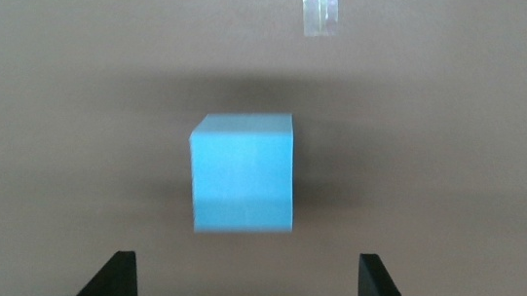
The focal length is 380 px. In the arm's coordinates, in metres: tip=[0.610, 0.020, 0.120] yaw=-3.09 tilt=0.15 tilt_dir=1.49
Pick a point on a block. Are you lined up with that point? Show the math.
Block: at (243, 172)
Going straight down, the gripper lands at: (257, 193)
Error right in the picture ≈ -0.008 m
Error up in the picture ≈ 0.013 m
Picture right, in the arm's axes = (cos(yaw), sin(yaw)) = (cos(-3.09), sin(-3.09)) = (-0.999, -0.052)
Picture up, in the arm's axes = (-sin(yaw), cos(yaw)) = (0.052, -0.999)
Move = error right × picture right + error up × picture up = -0.008 × (-0.999, -0.052) + 0.013 × (0.052, -0.999) = (0.009, -0.013) m
Target = tip + move = (0.610, 0.020) + (0.009, -0.013) = (0.619, 0.007) m
Distance to move = √(0.009² + (-0.013)²) = 0.016 m
Lined up (within 0.02 m)? 0.016 < 0.02, so yes
